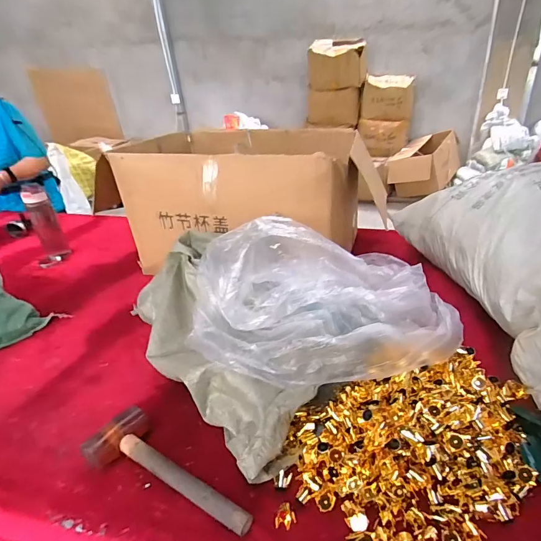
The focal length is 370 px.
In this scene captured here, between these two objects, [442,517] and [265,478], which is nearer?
[442,517]

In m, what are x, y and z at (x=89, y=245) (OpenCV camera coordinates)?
(-0.694, -0.087, 1.581)

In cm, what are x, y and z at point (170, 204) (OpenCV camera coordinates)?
(-27.6, -18.1, 112.6)

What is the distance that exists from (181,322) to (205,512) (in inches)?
17.43

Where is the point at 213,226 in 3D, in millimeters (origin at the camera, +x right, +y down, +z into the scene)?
(-156, -118, 1106)

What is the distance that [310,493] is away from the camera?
51.7 cm

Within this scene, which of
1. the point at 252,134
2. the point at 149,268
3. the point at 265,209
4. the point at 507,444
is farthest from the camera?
the point at 252,134

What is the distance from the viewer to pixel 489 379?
66.0cm

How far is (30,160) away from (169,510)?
79.43 inches

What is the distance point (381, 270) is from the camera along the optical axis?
0.788 meters

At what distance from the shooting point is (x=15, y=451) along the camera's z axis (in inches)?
25.77

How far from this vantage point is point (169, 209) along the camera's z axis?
1137 millimetres

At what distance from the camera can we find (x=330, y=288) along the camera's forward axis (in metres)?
0.704

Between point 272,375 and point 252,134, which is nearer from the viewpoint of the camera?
point 272,375

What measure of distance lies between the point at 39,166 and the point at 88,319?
1.383 m

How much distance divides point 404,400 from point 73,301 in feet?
3.285

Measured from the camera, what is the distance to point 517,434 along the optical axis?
0.545 metres

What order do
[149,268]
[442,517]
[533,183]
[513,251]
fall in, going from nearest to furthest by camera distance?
[442,517], [513,251], [533,183], [149,268]

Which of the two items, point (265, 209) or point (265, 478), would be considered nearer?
point (265, 478)

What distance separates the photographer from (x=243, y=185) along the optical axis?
41.39 inches

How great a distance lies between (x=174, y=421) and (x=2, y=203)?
1.933m

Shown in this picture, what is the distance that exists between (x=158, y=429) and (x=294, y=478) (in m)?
0.275

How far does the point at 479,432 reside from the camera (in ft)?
1.745
